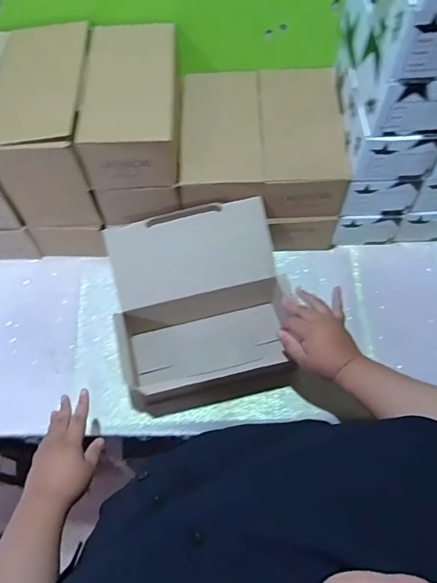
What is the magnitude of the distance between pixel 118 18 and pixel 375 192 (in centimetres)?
53.3

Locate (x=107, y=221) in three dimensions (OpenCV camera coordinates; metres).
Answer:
(-0.200, -0.127, 0.823)

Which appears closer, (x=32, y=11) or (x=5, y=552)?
(x=5, y=552)

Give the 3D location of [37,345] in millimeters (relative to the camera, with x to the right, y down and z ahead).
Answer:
(-336, 100, 834)

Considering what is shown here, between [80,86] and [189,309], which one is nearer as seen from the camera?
[80,86]

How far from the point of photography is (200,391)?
77.0 centimetres

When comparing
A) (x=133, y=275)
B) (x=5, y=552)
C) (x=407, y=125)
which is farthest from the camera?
(x=133, y=275)

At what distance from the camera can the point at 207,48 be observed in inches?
33.95

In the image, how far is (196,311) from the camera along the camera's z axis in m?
0.819

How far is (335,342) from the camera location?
0.672m

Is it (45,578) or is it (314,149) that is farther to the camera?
(314,149)

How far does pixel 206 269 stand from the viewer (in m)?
0.795

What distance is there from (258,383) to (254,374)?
0.063ft

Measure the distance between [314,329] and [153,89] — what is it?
1.449 feet

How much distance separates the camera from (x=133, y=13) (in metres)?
0.798

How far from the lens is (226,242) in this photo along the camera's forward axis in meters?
0.785

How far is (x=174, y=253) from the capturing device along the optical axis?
78.1 centimetres

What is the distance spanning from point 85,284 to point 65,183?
210 millimetres

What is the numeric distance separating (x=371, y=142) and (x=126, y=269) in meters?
0.428

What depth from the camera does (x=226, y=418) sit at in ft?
2.508

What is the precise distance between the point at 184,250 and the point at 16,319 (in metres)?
0.352

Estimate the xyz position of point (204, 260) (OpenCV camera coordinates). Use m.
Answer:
(-0.025, -0.052, 0.791)

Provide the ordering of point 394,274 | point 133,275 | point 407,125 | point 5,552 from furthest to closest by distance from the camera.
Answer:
point 394,274
point 133,275
point 407,125
point 5,552
